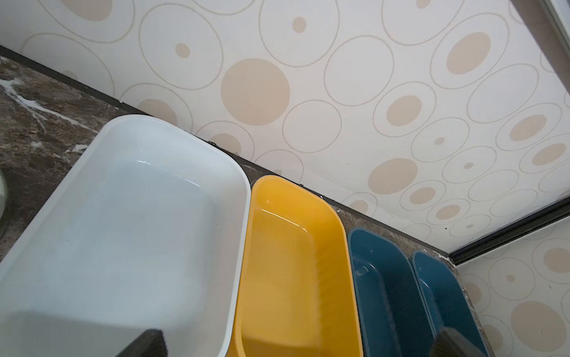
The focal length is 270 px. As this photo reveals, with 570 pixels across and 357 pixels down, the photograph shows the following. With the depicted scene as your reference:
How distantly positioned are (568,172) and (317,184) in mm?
559

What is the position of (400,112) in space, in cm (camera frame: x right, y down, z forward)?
(19.9, -10.6, 45.8)

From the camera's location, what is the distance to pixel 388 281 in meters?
0.483

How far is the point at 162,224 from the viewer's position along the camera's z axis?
31.9 cm

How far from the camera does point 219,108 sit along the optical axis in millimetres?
437

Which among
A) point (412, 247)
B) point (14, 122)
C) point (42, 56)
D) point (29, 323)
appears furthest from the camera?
point (412, 247)

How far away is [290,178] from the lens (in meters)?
0.554

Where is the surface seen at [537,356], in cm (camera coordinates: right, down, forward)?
(60.0, 39.5, 59.0)

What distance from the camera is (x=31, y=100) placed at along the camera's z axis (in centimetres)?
31.9

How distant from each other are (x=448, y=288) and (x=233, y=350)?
509 millimetres

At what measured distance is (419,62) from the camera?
39.7 centimetres

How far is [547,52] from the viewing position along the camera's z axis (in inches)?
15.26

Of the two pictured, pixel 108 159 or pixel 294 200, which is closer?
pixel 108 159

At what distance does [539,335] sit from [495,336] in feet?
0.318

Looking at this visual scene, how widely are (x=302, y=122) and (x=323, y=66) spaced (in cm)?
9.6

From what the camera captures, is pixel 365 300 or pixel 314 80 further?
pixel 365 300

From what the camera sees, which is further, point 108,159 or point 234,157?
point 234,157

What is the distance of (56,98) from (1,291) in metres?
0.238

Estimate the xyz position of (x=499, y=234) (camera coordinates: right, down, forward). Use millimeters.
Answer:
(607, 147, 724)

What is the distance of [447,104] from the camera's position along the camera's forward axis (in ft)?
1.468

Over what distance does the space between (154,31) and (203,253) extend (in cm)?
26.9

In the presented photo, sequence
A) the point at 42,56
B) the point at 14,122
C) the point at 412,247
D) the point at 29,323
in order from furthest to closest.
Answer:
the point at 412,247 > the point at 42,56 > the point at 14,122 > the point at 29,323

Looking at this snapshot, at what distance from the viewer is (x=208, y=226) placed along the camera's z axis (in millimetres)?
343
